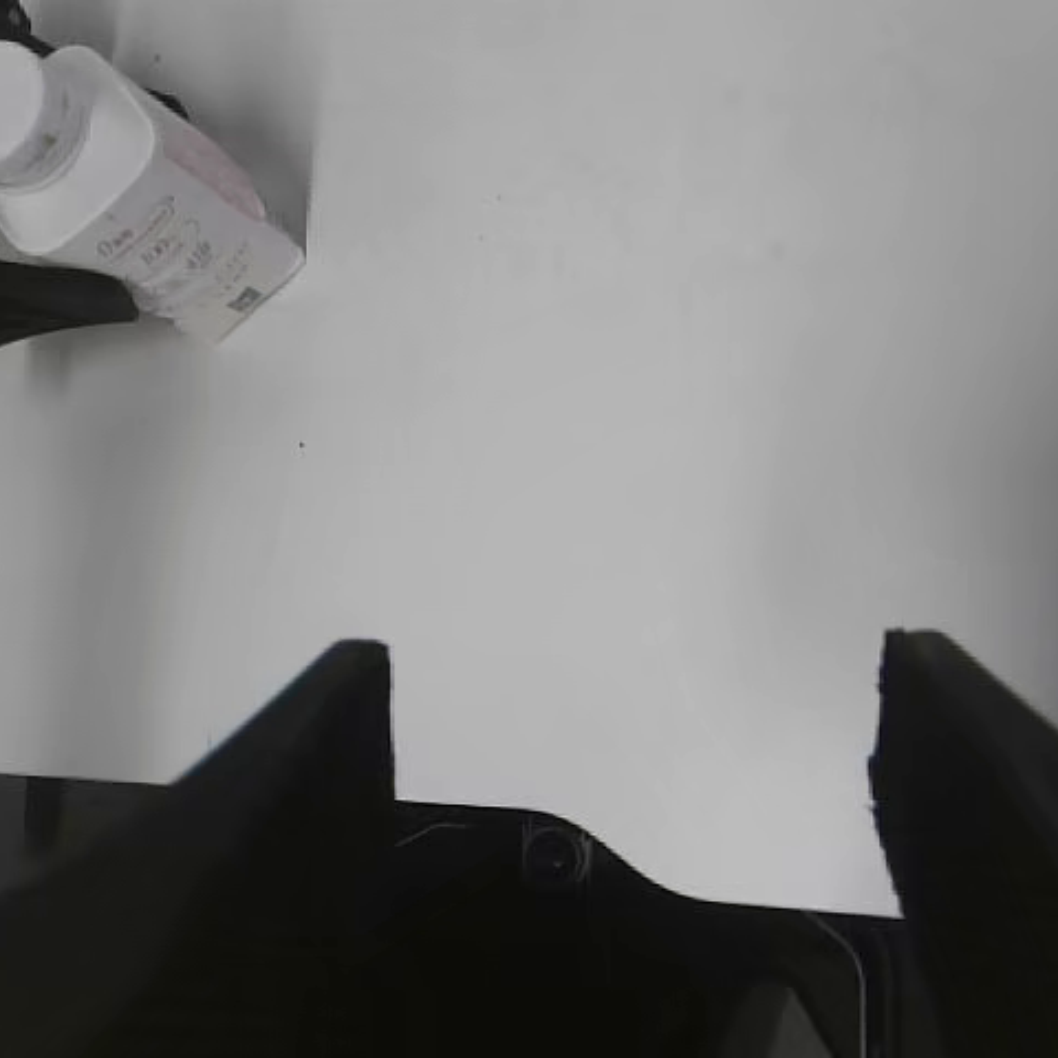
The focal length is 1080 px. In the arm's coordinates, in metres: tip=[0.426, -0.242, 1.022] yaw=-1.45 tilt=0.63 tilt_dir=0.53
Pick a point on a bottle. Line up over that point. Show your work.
Bottle: pixel (144, 201)
Going straight down, the gripper lands at: (828, 666)
Gap right in the image ≈ -0.196 m
Gap up in the image ≈ 0.143 m
Image right, in the arm's axes = (cos(yaw), sin(yaw)) = (cos(-1.45), sin(-1.45)) = (0.121, -0.993)
Image up, in the arm's axes = (-sin(yaw), cos(yaw)) = (0.993, 0.121)
Move = gap right × image right + gap up × image up = -0.196 × (0.121, -0.993) + 0.143 × (0.993, 0.121) = (0.118, 0.212) m
New position = tip + move = (0.426, -0.242) + (0.118, 0.212) = (0.544, -0.030) m
Length of the move = √(0.118² + 0.212²) = 0.243 m
Lined up before moving (within 0.02 m)? 0.243 ≥ 0.02, so no
